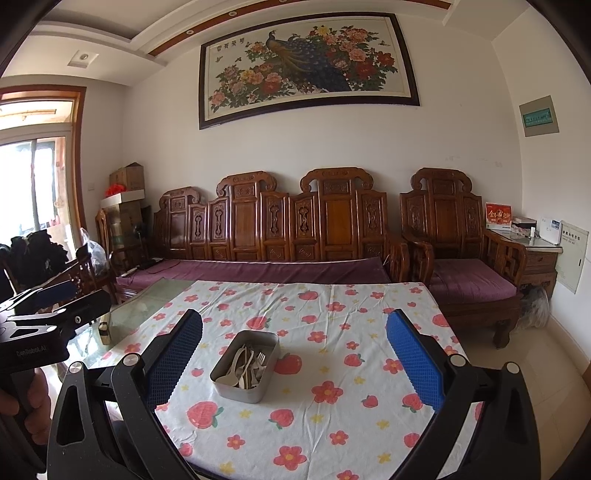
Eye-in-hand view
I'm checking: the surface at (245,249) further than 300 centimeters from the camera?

no

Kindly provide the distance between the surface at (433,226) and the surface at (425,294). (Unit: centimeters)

approx. 84.0 centimeters

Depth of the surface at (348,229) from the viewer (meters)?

approx. 1.555 meters

